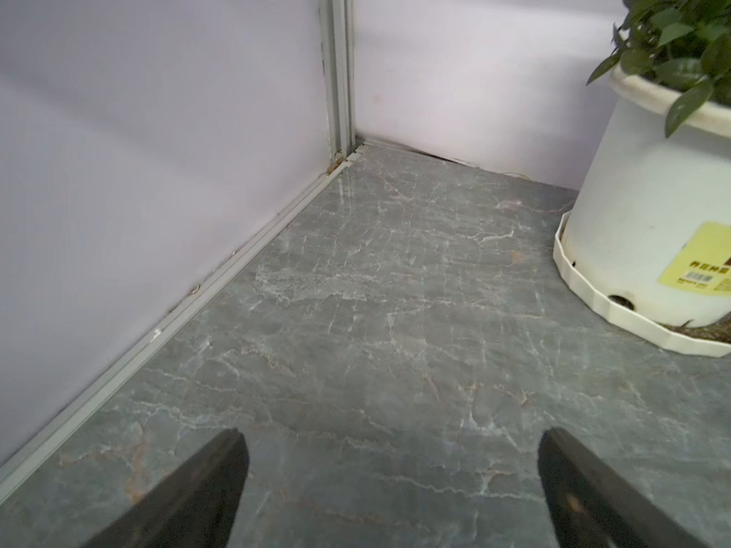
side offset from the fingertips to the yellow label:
21.2 centimeters to the right.
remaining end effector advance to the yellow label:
11.1 centimeters.
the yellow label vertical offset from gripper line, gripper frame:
0.7 centimeters up.
